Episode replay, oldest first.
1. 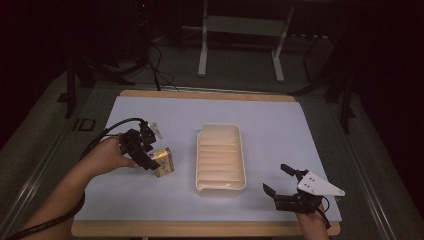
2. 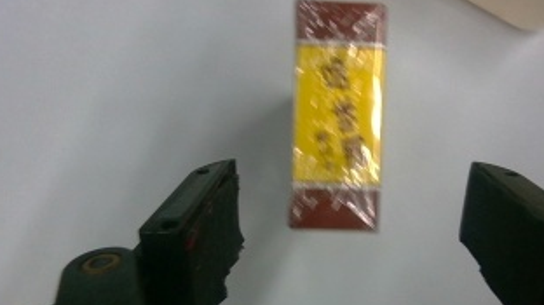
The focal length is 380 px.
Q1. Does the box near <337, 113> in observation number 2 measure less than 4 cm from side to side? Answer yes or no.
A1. Yes

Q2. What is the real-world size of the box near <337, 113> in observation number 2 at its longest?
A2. Around 5.8 cm long.

